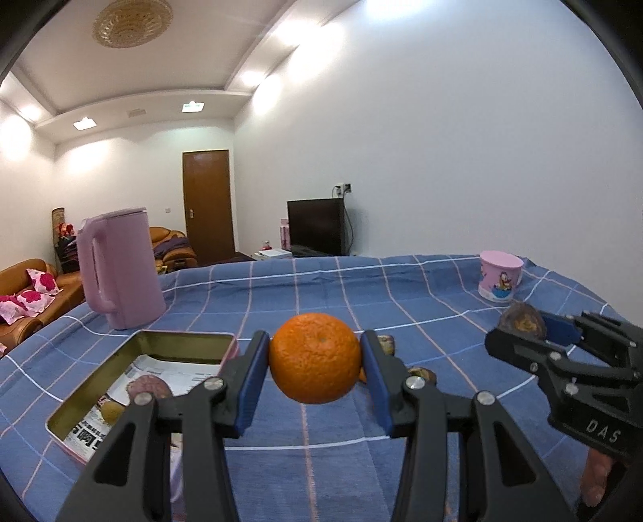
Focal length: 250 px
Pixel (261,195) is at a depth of 319 cm.
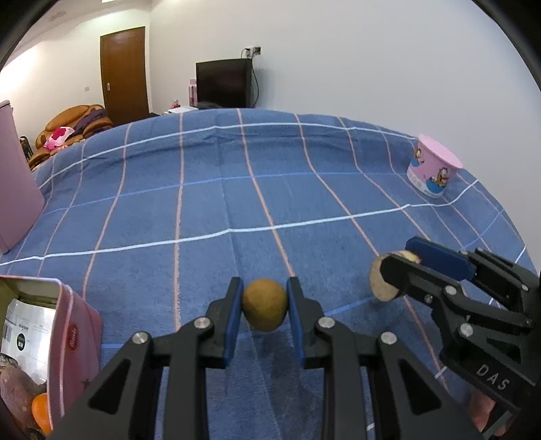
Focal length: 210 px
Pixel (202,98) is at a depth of 166 cm.
